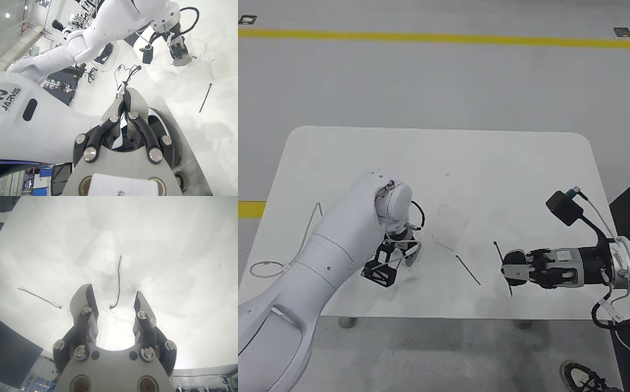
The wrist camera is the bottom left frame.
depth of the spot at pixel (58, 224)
About 9.2 cm from the camera.

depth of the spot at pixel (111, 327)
About 20.9 cm from the camera.

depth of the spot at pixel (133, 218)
About 8.1 cm from the camera.

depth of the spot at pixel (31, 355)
About 59.4 cm from the camera.

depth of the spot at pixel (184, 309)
About 14.0 cm from the camera.

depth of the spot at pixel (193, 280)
About 10.9 cm from the camera.

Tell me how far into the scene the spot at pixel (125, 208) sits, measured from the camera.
Looks like 7.6 cm.

